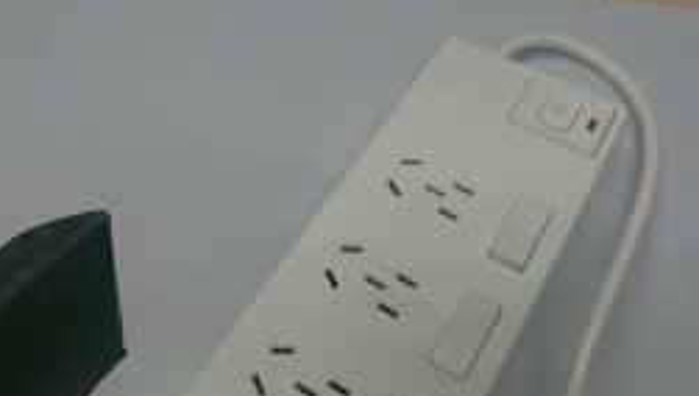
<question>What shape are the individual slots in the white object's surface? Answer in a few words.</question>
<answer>Short, narrow rectangles</answer>
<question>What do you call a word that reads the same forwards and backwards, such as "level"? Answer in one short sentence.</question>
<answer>Such a word is called a palindrome.</answer>
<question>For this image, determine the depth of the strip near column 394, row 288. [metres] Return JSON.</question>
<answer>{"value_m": 0.214}</answer>
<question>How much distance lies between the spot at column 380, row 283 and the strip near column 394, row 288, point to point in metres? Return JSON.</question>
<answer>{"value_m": 0.005}</answer>
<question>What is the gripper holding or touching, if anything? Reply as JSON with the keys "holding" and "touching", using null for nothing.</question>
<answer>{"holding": null, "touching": null}</answer>
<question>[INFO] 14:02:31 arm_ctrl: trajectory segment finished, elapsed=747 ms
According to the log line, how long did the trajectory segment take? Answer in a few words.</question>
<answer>747 ms</answer>
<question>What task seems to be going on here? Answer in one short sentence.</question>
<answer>The gripper seems to be approaching a power strip, perhaps to press a switch or plug something in.</answer>
